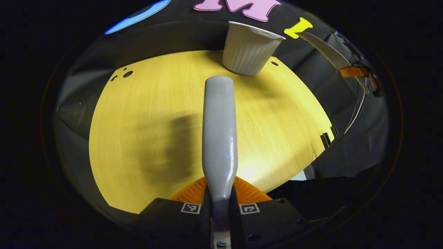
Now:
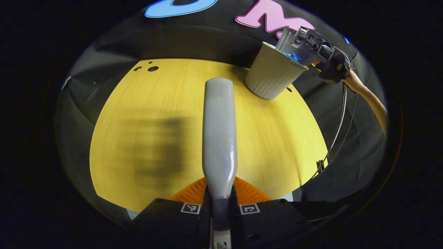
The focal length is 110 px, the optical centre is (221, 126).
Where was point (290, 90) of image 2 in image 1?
[276, 64]
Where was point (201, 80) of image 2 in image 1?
[176, 73]
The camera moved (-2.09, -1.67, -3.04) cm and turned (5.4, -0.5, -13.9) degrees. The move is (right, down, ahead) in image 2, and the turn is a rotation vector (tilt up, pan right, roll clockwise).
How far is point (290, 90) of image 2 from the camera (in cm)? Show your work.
In image 1: (276, 64)
Lens distortion: too large to triangulate
Depth ≈ 46.9 cm
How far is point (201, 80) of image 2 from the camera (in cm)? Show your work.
In image 1: (176, 73)
Lens distortion: too large to triangulate
Depth ≈ 31.9 cm
